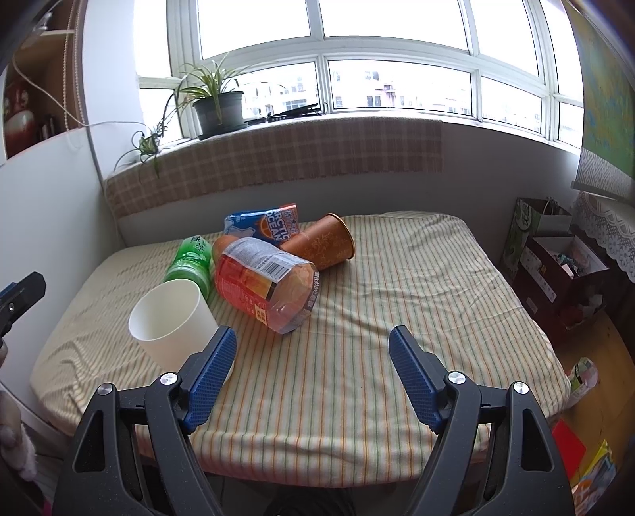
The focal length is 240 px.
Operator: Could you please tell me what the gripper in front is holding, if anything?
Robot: Nothing
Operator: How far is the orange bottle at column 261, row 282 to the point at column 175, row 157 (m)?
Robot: Roughly 0.478 m in a straight line.
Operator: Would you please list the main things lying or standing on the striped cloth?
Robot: White cup, green bottle, clear bottle with orange label, blue and orange container, brown-orange cup
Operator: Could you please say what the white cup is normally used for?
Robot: Holding drinks
